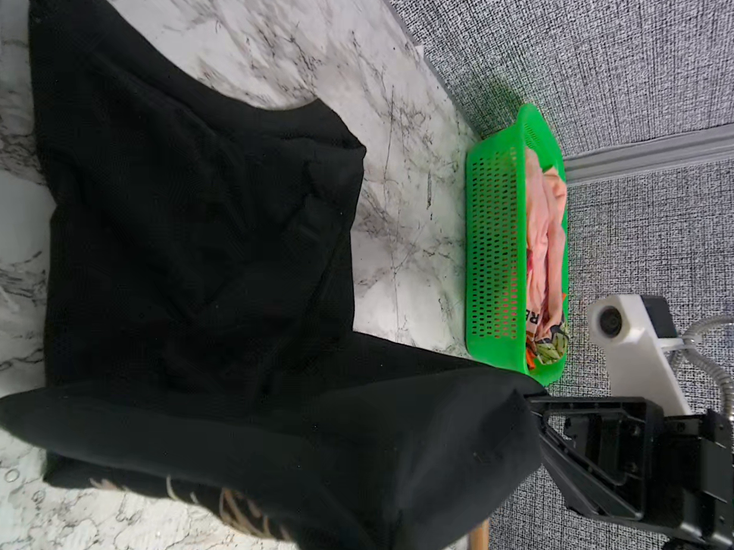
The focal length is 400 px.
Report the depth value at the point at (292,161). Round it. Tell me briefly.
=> 32 cm.
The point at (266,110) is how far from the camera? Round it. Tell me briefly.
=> The point at (266,110) sits about 31 cm away.
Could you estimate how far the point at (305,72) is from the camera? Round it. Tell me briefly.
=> 35 cm, roughly.
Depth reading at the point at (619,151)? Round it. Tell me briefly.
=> It's 71 cm away.
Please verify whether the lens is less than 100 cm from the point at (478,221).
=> yes
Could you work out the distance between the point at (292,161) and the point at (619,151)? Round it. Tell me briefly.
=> 64 cm
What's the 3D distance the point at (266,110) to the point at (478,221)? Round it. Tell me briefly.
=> Approximately 36 cm.
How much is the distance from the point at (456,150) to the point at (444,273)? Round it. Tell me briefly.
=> My estimate is 17 cm.
